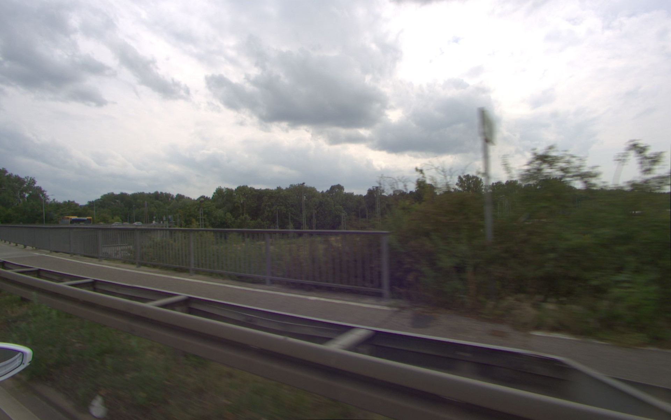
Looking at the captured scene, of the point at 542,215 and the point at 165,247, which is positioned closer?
the point at 542,215

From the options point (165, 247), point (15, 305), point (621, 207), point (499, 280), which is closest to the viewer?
point (499, 280)

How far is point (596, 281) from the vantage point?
3.97 meters

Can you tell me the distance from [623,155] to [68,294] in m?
7.73

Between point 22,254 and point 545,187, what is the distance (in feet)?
54.5

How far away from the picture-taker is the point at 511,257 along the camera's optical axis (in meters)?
4.50

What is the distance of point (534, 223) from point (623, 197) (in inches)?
53.1

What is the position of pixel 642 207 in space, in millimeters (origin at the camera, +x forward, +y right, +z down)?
(4560, 4080, -111)

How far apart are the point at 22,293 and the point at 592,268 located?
7289 millimetres

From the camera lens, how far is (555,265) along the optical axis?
4.41m

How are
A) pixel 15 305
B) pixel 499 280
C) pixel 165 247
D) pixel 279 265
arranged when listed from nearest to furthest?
pixel 499 280 → pixel 15 305 → pixel 279 265 → pixel 165 247

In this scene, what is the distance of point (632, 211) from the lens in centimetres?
444

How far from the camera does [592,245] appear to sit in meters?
4.25

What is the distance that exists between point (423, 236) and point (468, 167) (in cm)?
618

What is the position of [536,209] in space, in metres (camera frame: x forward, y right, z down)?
(5.04, 2.95, -0.10)

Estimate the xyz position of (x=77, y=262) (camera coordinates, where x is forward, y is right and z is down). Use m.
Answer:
(10.17, -7.67, 1.31)

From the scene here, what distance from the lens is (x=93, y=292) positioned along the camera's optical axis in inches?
174

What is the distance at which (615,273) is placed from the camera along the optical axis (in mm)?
4086

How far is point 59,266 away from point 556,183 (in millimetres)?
11989

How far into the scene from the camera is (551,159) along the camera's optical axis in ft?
16.6

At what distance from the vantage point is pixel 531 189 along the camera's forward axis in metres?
5.16

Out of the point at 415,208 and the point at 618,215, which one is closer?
the point at 618,215

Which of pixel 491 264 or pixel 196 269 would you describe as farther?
pixel 196 269
